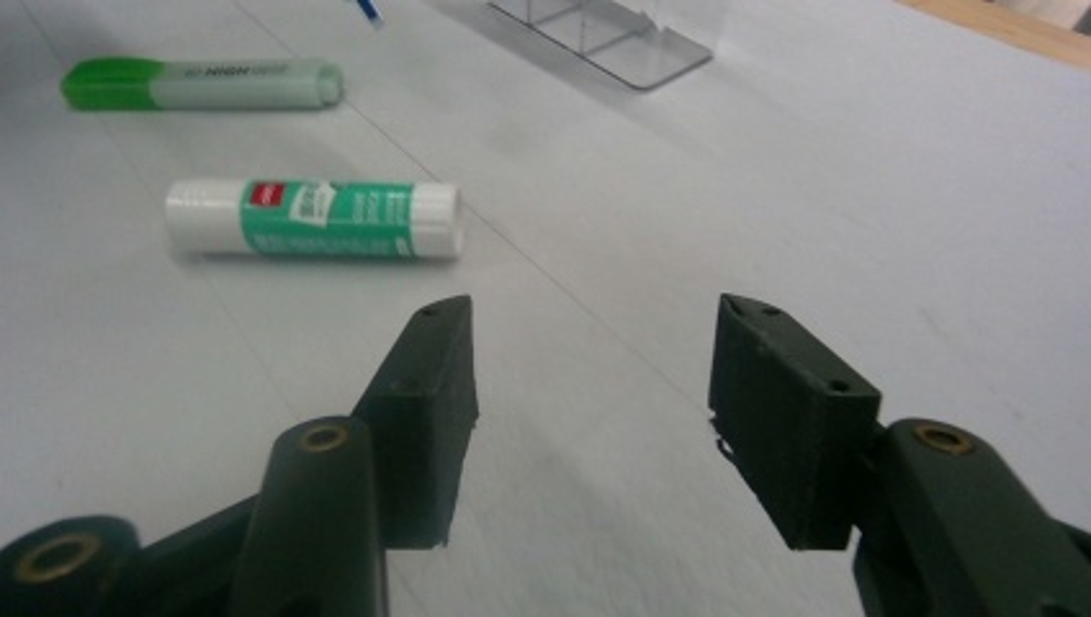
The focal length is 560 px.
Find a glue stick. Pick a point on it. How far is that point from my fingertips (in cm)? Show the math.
Where the fingertips would meet: pixel (588, 350), depth ≈ 11.2 cm
Glue stick: pixel (271, 217), depth ≈ 18.1 cm
Forward = object depth − fingertip depth = 18.1 − 11.2 = 6.9 cm
Right of the fingertips ≈ -9.7 cm
Down from the fingertips ≈ -3.8 cm
Distance = √(forward² + right² + down²) = √(6.9² + (-9.7)² + (-3.8)²) = 12.5 cm
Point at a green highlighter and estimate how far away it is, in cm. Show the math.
Location: (145, 83)
Opposite edges: (63, 83), (340, 83)
Apparent size = 340 − 63 = 277 px
True size ≈ 11.9 cm
Distance = focal length × true size / apparent size = 560 × 11.9 / 277 = 24.1 cm
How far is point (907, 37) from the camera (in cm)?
30.5
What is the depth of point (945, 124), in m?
0.257
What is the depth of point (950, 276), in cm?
20.1
